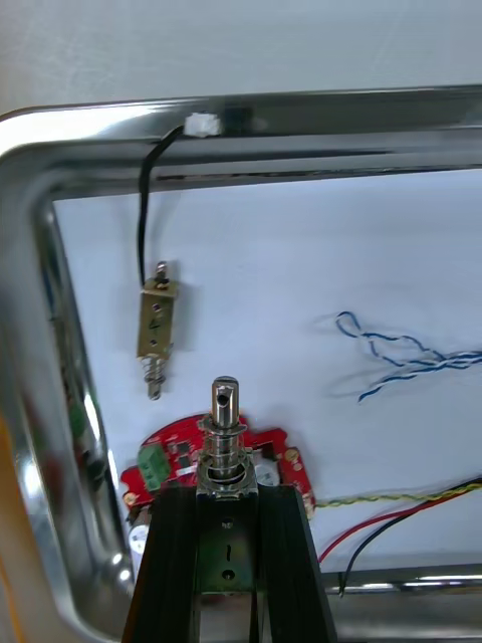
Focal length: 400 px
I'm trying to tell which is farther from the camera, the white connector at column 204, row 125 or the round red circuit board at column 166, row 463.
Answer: That would be the round red circuit board.
